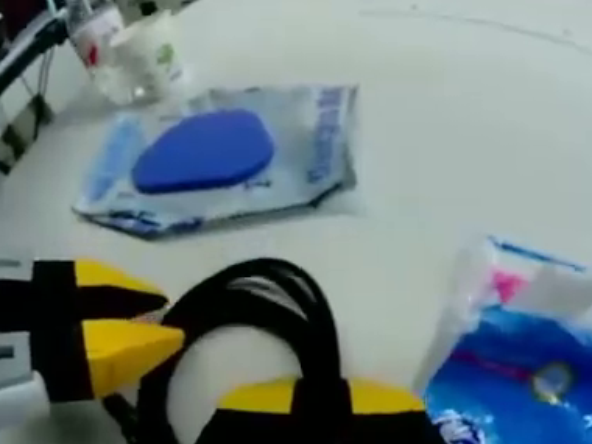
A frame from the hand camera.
the spot at [519, 360] depth from viewpoint: 8.8 centimetres.
depth at the spot at [131, 2]: 328.7 centimetres.
3D distance between the spot at [390, 338] and the spot at [279, 265]: 6.1 centimetres.
the spot at [321, 287] depth from viewpoint: 15.0 centimetres.
depth at the spot at [117, 359]: 10.3 centimetres.
viewer distance to the spot at [390, 338]: 12.8 centimetres.
the spot at [422, 159] camera distance: 18.0 centimetres.
depth to the spot at [279, 265]: 15.5 centimetres.
